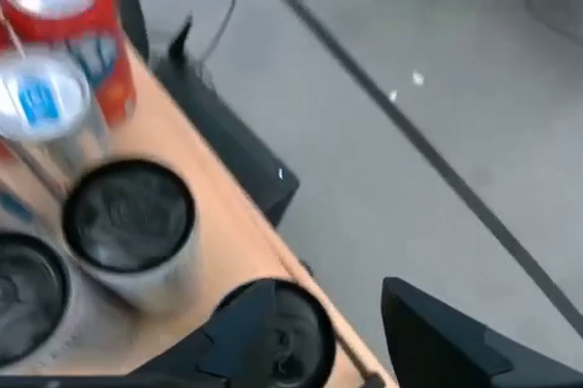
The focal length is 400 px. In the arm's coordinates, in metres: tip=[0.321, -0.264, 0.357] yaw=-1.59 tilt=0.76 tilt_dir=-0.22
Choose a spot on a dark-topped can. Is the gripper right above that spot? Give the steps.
Dark-topped can: pixel (292, 339)
Where the gripper would land: (288, 326)
Error right in the image ~ 0.002 m
Error up in the image ~ -0.006 m
Image right, in the arm's axes = (cos(yaw), sin(yaw)) = (cos(-1.59), sin(-1.59)) = (-0.019, -1.000)
Image up, in the arm's axes = (-sin(yaw), cos(yaw)) = (1.000, -0.019)
Move = error right * image right + error up * image up = 0.002 * (-0.019, -1.000) + (-0.006) * (1.000, -0.019) = (-0.006, -0.002) m
Goal = tip + move = (0.321, -0.264) + (-0.006, -0.002) = (0.315, -0.266) m
Distance to move = sqrt((-0.006)**2 + (-0.002)**2) = 0.006 m
Lined up (within 0.02 m)? 0.006 < 0.02, so yes
